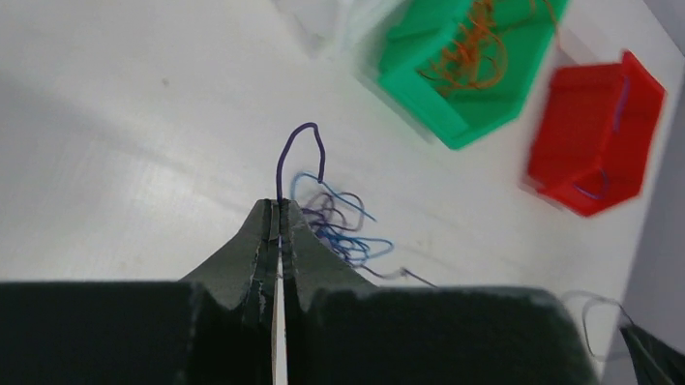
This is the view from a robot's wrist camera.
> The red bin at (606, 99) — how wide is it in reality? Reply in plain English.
Roughly 137 millimeters.
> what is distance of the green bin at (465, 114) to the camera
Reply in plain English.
Around 418 millimeters.
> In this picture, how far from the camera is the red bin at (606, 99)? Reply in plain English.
It's 471 millimeters away.
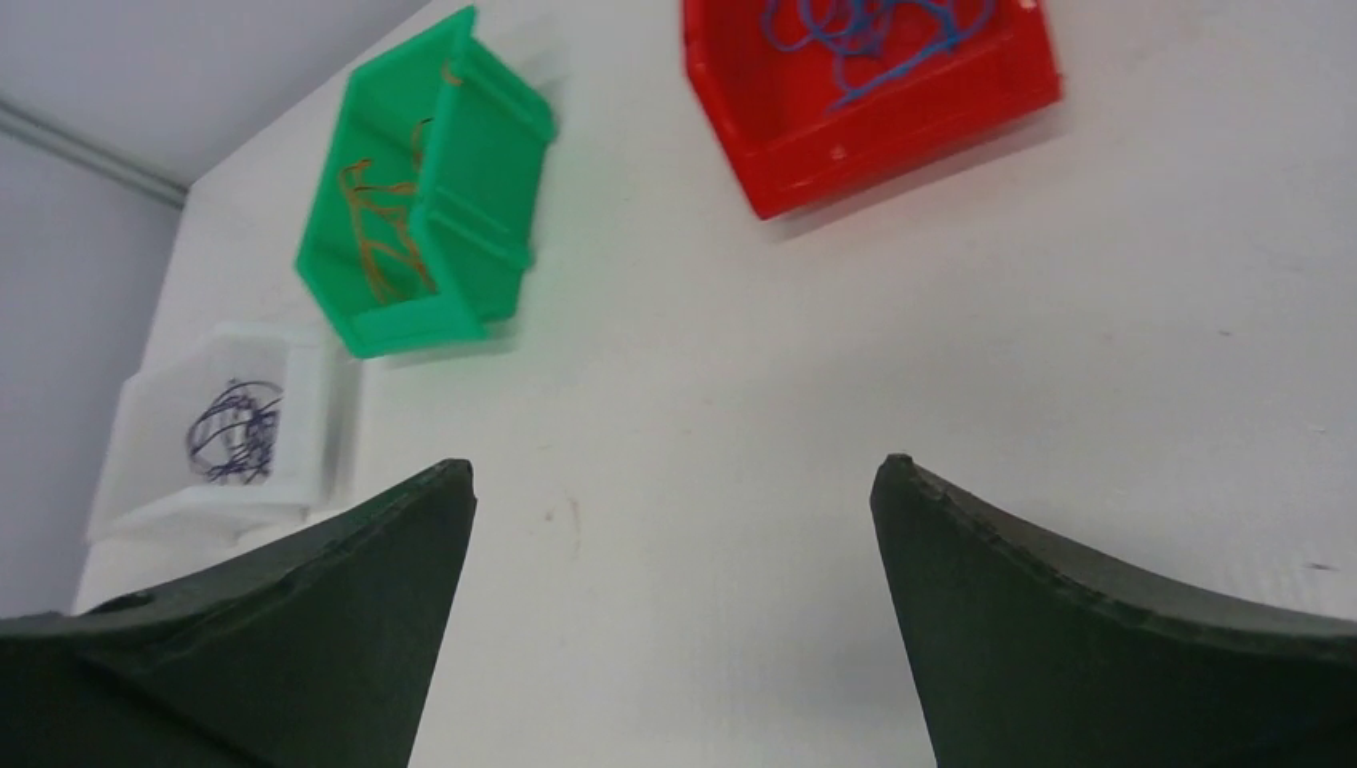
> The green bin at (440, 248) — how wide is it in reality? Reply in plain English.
Roughly 133 millimeters.
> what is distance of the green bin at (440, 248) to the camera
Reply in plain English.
Around 352 millimeters.
